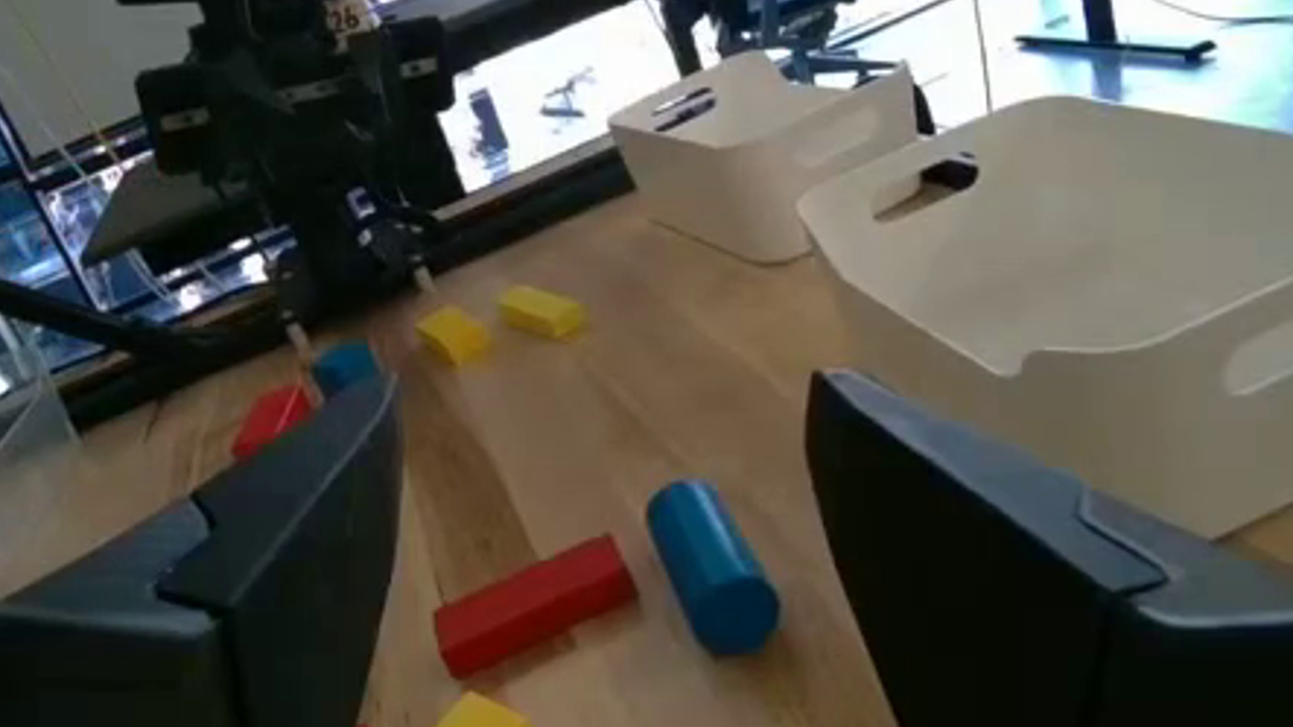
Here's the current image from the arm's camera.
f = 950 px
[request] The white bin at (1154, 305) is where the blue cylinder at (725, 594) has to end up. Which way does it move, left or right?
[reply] right
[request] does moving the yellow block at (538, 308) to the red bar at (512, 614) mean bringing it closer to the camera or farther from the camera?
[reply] closer
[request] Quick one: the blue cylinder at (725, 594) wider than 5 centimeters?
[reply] No
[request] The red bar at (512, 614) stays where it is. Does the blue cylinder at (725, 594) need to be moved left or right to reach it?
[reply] left
